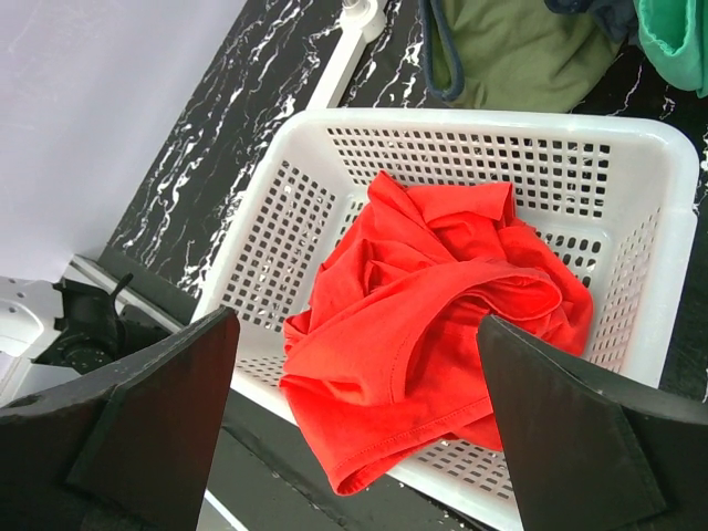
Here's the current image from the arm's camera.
Question: How far is it from the fingertips to the white basket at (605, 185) (centimetres)?
Answer: approx. 26.4 centimeters

Question: How far is it from the fingertips to the navy garment at (615, 16) (centimetres)?
Answer: approx. 33.6 centimeters

Question: How far is it from the fingertips to the green garment at (529, 58) (centimetres)?
Answer: approx. 36.3 centimeters

